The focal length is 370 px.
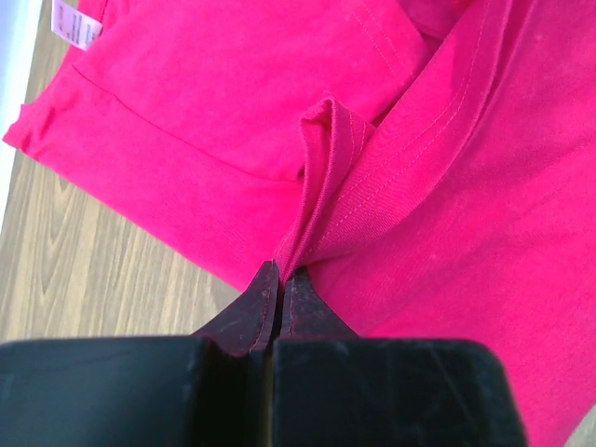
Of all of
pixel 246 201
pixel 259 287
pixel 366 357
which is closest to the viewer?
pixel 366 357

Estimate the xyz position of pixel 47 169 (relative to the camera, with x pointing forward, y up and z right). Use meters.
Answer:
(0.307, 0.051, -0.215)

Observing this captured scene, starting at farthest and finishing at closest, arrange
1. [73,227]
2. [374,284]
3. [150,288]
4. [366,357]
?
1. [73,227]
2. [150,288]
3. [374,284]
4. [366,357]

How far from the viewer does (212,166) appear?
0.248 metres

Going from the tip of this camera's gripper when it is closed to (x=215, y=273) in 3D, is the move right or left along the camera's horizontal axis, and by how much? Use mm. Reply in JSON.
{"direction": "left", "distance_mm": 53}

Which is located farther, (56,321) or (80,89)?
(56,321)

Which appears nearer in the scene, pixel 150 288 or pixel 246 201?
pixel 246 201

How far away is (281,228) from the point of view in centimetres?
23.2

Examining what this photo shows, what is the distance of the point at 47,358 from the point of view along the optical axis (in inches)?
1.29

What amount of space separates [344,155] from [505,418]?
111 mm

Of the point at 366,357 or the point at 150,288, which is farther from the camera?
the point at 150,288

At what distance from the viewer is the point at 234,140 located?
0.240 meters

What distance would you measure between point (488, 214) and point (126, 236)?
25.1 cm

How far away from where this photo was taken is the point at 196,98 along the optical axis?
0.251 metres

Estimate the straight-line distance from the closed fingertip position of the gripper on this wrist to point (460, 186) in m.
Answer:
0.089

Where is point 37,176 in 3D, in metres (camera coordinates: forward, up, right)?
(0.311, 0.045, -0.227)

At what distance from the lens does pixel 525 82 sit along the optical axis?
0.537 feet

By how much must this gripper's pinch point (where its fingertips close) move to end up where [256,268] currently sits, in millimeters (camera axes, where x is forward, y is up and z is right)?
(89, -10, -23)

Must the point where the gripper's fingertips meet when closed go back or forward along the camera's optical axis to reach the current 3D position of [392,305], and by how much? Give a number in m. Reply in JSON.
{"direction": "forward", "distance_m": 0.028}

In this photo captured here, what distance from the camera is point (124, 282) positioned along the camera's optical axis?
28.3 cm

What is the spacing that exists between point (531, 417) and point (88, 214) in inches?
12.85

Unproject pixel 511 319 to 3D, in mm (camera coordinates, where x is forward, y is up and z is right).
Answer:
(181, -46, 106)

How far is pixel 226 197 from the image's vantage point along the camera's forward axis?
9.68 inches

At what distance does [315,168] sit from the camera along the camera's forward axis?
0.131 m

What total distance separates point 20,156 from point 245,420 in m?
0.362

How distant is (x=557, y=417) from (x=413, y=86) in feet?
0.573

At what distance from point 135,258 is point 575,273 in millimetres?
281
